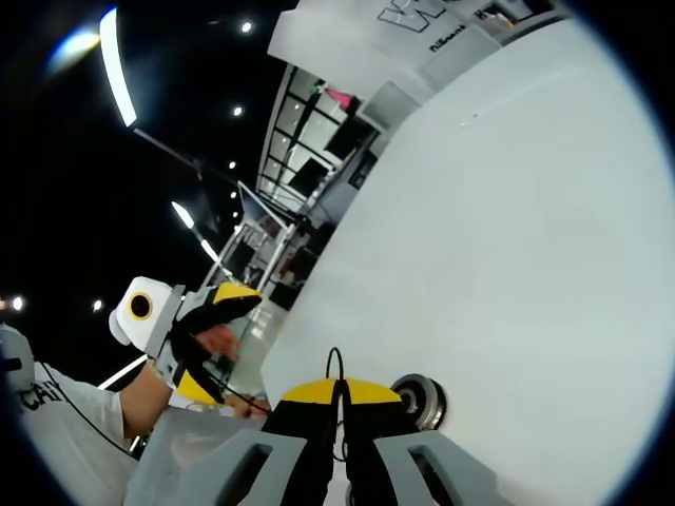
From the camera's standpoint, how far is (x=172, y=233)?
3006 mm

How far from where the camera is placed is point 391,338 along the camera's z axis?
0.652 feet

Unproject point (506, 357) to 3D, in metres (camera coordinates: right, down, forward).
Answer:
(0.097, 0.051, 0.096)

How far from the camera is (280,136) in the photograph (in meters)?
3.537

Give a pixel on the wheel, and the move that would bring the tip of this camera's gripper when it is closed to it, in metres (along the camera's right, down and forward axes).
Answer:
(422, 399), offset (0.045, 0.016, -0.015)

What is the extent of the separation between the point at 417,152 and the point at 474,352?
0.471 metres

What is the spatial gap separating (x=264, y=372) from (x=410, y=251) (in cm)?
45.5

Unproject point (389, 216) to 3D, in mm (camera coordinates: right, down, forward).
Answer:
(86, -92, 373)

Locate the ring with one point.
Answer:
(334, 364)

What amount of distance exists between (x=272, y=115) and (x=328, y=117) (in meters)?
1.019

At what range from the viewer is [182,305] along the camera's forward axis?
0.191m

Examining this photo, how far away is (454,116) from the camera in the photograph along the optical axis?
0.370 metres

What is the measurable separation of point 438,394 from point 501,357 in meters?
0.044

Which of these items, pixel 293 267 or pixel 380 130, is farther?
pixel 293 267

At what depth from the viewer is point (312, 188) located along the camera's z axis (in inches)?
101.59

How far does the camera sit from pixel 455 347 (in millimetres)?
134

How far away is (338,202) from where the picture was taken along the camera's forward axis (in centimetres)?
226.1

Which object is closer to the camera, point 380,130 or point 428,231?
point 428,231

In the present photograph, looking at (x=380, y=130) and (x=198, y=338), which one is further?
(x=380, y=130)
